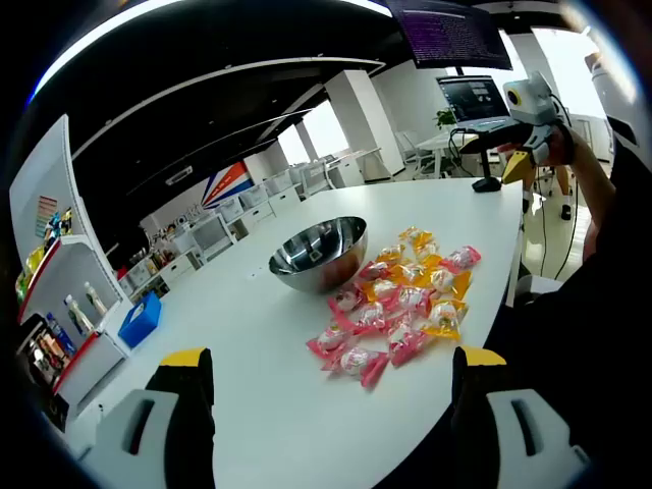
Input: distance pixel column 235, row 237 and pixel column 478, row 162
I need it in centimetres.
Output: 339.7 centimetres
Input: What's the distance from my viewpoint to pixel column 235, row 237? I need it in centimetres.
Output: 234.5 centimetres
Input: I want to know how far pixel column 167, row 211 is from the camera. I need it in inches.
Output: 216.0 inches
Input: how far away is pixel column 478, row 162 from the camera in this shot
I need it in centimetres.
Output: 237.4 centimetres
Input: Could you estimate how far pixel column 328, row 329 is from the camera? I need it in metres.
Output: 0.288 metres
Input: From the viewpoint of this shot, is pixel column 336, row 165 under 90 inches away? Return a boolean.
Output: False
